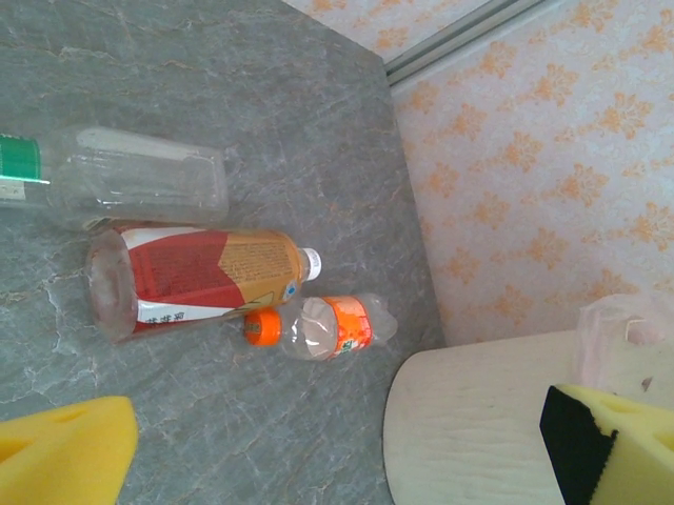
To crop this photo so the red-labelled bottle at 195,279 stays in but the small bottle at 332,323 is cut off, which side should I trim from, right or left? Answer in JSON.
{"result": "right"}
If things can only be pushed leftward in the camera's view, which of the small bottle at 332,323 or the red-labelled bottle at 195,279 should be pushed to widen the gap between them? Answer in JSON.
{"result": "the red-labelled bottle"}
